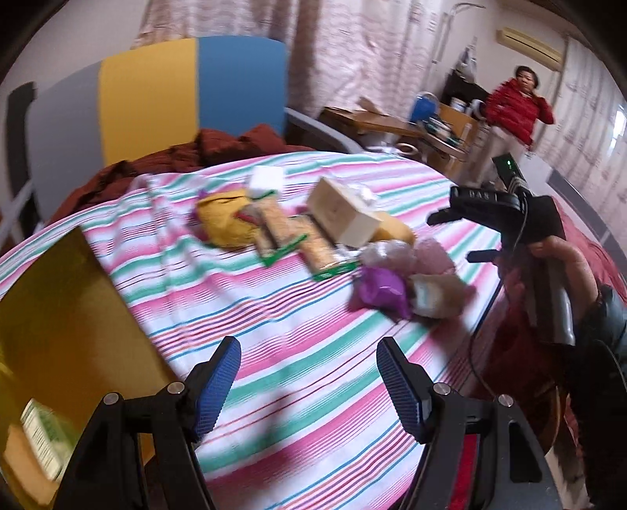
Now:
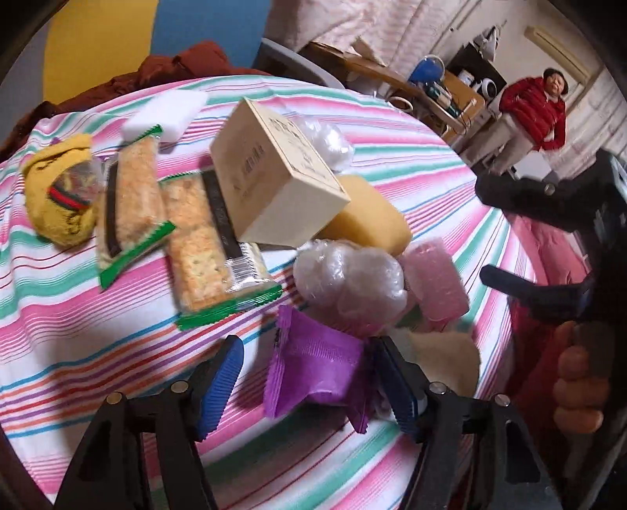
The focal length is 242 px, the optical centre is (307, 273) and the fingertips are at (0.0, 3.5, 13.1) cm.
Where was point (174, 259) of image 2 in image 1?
[308, 251]
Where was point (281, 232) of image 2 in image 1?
[353, 239]
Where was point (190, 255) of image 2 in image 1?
[317, 248]
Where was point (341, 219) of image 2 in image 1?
[379, 231]
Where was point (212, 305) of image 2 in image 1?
[329, 270]
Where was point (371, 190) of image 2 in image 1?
[392, 218]
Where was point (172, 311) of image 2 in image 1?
[308, 275]
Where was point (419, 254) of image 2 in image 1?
[423, 246]
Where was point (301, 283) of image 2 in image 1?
[366, 260]
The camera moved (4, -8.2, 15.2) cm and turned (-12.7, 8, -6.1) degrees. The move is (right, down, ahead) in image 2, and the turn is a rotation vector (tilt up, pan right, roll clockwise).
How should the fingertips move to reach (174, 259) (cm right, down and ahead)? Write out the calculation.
In image 1: (308, 251)
Lens distortion: too large to triangulate
Depth by eye ≈ 11.7 cm
Right of the camera ≈ -7.3 cm
Down from the camera ≈ -0.8 cm
Offset = (right, down, depth) − fingertips = (-7.3, -0.8, 11.7) − (0.0, 3.5, 13.1) = (-7.3, -4.3, -1.4) cm
Between the fingers? no
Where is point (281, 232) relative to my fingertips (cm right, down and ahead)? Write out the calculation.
In image 1: (353, 239)
Lens distortion: small
Without the rotation = (353, 239) rotated by (12.7, -8, 6.1) degrees = (327, 186)
Disparity in x = 327 − 281 = 46 px
Pixels from centre = 327 − 307 = 20 px
Depth = (focal length × move right − pixels from centre × move ahead) ÷ disparity = (242 × 4 − 20 × 15.2) ÷ 46 = (968 − 304) ÷ 46 = 664 ÷ 46 = 14.4 cm
Right of the camera = (x − centre x) × depth ÷ focal length = (281 − 307) × 14.4 ÷ 242 = -1.5 cm
Down from the camera = (y − centre y) × depth ÷ focal length = (232 − 273) × 14.4 ÷ 242 = -2.4 cm
Offset = (right, down, depth) − fingertips = (-1.5, -2.4, 14.4) − (0.0, 3.5, 13.1) = (-1.5, -5.9, 1.3) cm
Between the fingers? no
